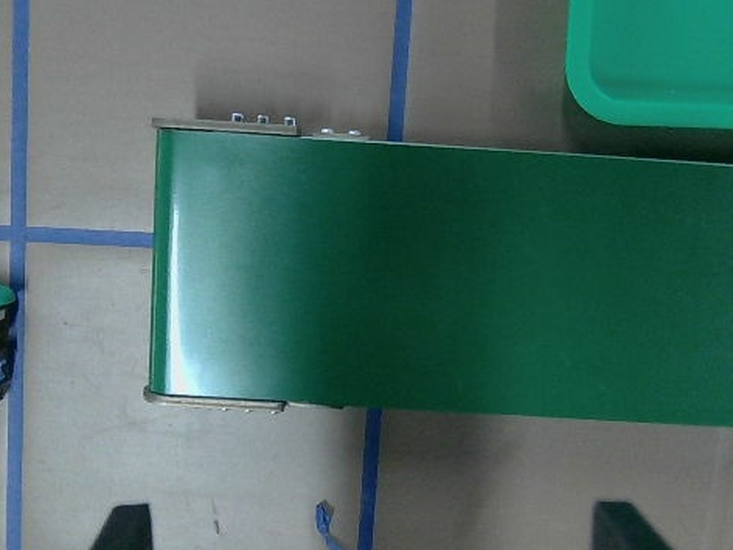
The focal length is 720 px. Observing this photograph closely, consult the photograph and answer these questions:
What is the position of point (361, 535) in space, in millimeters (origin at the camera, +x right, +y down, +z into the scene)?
(-4, 180, 503)

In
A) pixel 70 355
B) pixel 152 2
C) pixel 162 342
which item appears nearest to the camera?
pixel 162 342

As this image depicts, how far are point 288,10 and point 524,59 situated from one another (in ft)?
0.505

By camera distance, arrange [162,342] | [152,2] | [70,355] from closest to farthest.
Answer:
[162,342], [152,2], [70,355]

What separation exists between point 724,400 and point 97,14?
0.444m

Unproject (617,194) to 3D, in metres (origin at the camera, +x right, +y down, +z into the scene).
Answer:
(0.139, -0.045, 0.406)

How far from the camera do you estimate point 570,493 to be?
20.07 inches

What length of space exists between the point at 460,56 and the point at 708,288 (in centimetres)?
20.2

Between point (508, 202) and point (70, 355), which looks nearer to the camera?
point (508, 202)

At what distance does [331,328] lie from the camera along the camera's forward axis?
1.336ft

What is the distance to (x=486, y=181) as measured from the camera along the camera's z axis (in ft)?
1.310

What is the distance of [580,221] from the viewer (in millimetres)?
407

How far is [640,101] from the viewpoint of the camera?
44.3 cm

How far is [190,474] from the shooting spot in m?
0.489

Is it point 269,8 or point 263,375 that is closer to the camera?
point 263,375

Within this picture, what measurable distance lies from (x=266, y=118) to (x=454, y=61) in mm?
129

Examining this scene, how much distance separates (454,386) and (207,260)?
0.157m

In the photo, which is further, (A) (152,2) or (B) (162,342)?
(A) (152,2)

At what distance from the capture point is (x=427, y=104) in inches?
18.22

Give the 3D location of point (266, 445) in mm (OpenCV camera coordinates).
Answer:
(-68, 116, 489)

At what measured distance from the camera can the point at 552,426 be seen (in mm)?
501

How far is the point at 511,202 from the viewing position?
0.402 meters

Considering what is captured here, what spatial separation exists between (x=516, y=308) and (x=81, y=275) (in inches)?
10.93
